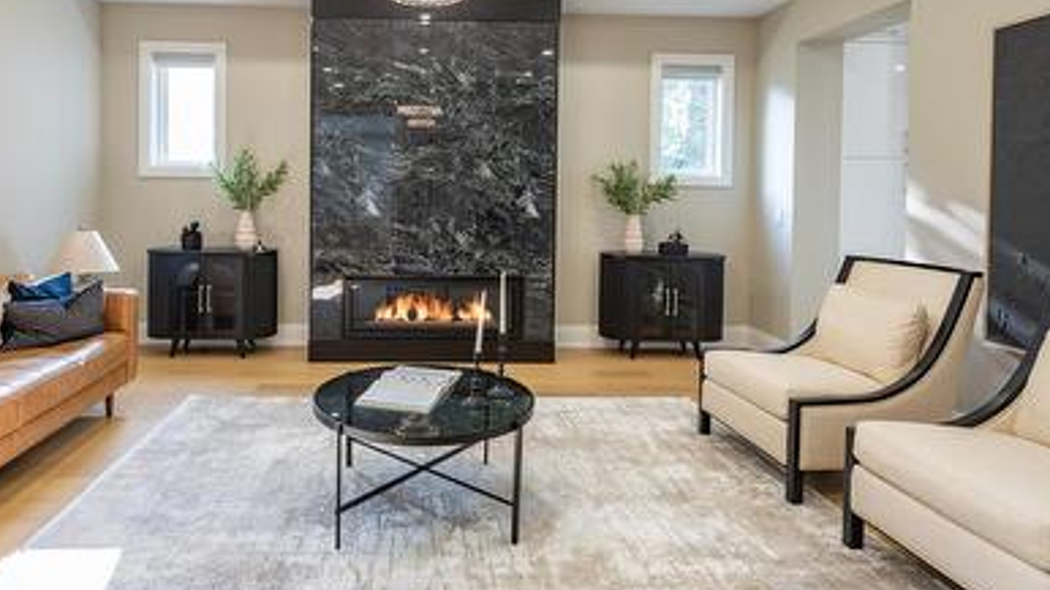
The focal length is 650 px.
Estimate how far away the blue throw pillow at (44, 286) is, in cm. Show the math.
Endpoints: (8, 294), (74, 284)
Physical size ≈ 38.2 cm
Size in pixels = √((74 − 8)² + (294 − 284)²) = 67 px
Depth = focal length × physical size / size in pixels = 650 × 38.2 / 67 = 370.6 cm
